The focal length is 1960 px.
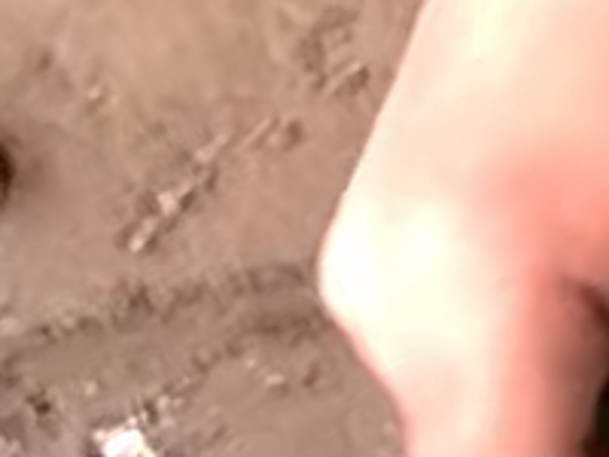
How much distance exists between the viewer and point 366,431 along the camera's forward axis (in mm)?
398

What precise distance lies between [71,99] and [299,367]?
0.077 meters

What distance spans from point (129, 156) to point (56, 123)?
0.017 meters

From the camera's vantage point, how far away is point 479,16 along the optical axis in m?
0.229

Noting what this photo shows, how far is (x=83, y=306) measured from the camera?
1.329 ft

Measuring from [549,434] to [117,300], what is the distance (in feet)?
0.666

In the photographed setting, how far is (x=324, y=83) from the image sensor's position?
423 millimetres

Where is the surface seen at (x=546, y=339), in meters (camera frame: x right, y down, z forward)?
(0.026, 0.012, 0.214)

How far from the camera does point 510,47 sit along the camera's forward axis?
0.223 m

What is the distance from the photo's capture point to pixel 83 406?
15.68 inches

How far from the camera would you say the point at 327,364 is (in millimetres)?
402

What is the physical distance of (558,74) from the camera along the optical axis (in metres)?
0.219

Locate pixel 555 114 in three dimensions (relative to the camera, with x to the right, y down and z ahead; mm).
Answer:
(28, -13, 217)

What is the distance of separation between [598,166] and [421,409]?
33mm

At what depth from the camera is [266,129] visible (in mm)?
420

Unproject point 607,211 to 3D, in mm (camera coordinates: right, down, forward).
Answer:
(33, -2, 214)
